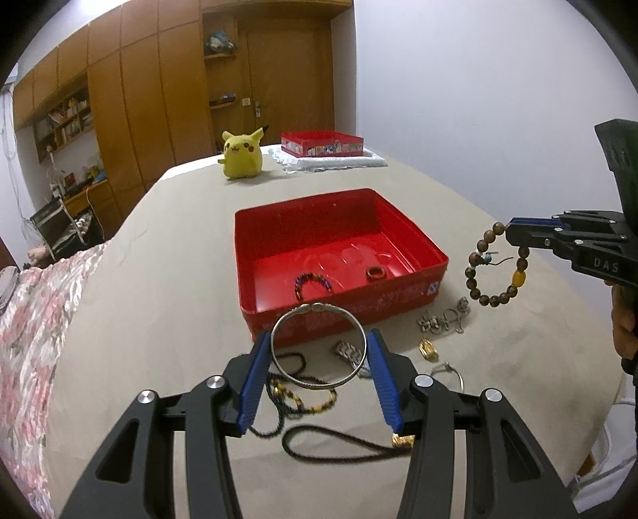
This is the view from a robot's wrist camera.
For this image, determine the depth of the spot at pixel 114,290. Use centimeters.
33.8 cm

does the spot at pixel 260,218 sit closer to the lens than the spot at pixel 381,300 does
no

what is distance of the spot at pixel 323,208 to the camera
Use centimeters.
42.3 cm

